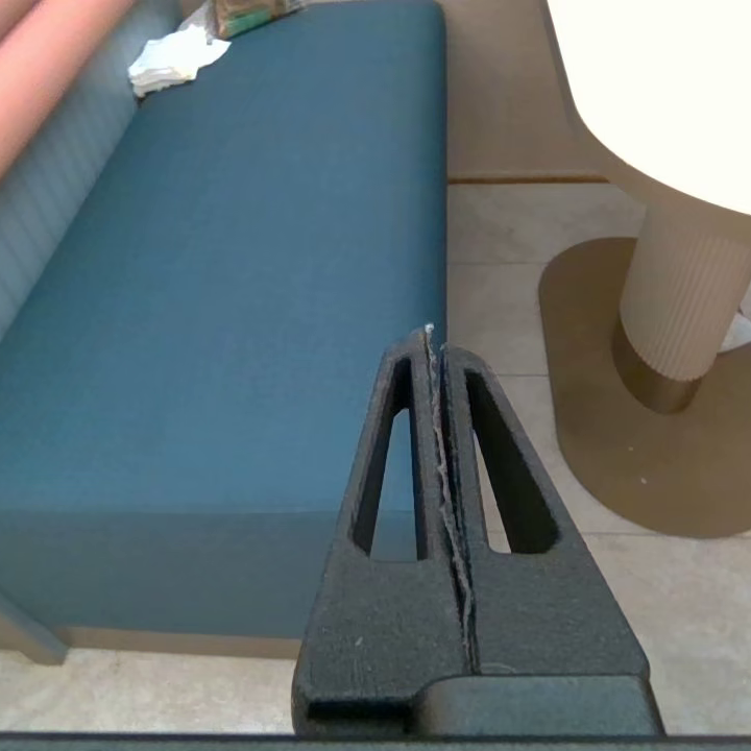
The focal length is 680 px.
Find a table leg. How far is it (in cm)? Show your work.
Position in the image: (674, 436)
Edge pixels: (640, 236), (693, 535)
Size in the image = √((693 - 640)² + (535 - 236)²) = 304 px
Actual size ≈ 48.2 cm
Distance from the camera = focal length × actual size / size in the image = 680 × 48.2 / 304 = 107.8 cm
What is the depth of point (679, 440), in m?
1.163
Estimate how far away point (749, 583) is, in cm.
100.3
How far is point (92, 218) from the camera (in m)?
0.882
